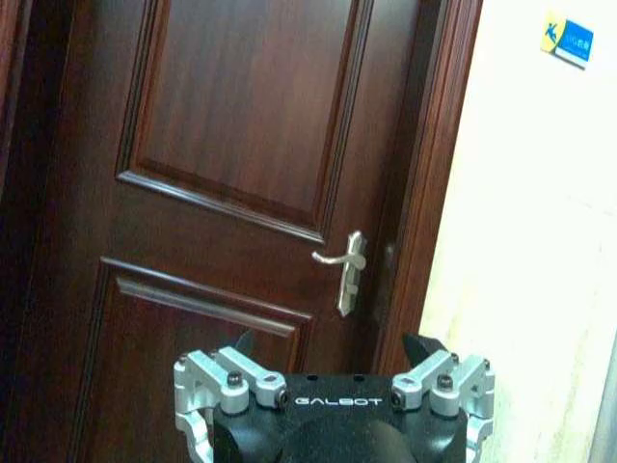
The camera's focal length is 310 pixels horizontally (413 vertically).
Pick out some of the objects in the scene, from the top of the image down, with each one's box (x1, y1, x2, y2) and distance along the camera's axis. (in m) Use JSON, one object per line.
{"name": "brown wooden door", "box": [9, 0, 420, 461], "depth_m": 0.651}
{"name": "blue yellow sign", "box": [542, 13, 594, 68], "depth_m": 0.675}

